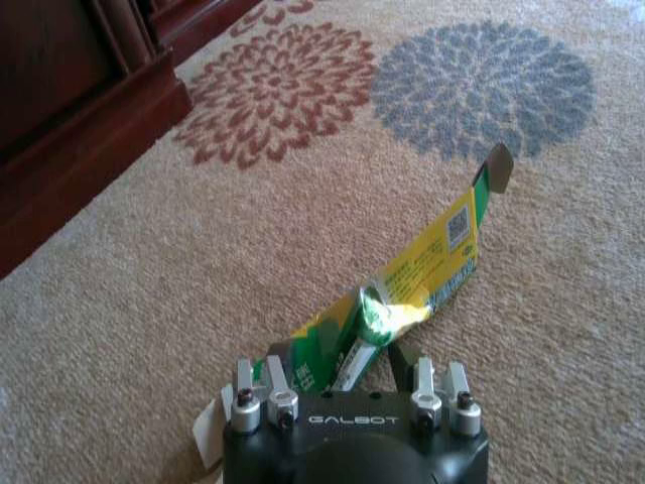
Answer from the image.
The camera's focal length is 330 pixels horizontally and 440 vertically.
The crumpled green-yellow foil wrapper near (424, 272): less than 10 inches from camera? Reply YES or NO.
YES
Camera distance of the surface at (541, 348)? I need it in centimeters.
20.8 centimeters or so.
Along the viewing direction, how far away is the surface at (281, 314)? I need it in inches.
Around 9.9 inches.
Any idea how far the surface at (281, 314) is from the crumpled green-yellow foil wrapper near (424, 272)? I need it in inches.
I get 4.3 inches.
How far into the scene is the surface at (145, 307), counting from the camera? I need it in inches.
The depth is 10.9 inches.
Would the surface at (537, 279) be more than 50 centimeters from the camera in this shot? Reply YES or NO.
NO
